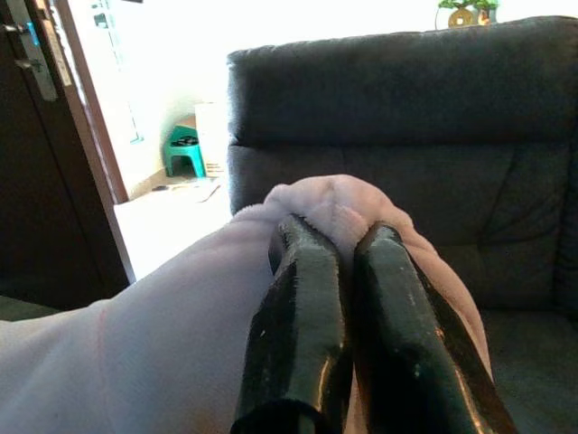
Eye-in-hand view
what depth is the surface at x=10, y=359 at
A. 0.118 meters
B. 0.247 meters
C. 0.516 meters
A. 0.118 meters
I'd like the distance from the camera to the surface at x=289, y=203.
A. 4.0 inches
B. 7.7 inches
A. 4.0 inches
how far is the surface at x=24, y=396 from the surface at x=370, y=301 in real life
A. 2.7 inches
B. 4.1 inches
B. 4.1 inches
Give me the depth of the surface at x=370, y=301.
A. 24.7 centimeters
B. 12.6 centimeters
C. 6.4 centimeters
C. 6.4 centimeters
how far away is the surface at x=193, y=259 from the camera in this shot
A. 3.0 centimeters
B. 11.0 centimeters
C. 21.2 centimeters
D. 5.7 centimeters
B. 11.0 centimeters
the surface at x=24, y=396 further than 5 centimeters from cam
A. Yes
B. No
A. Yes
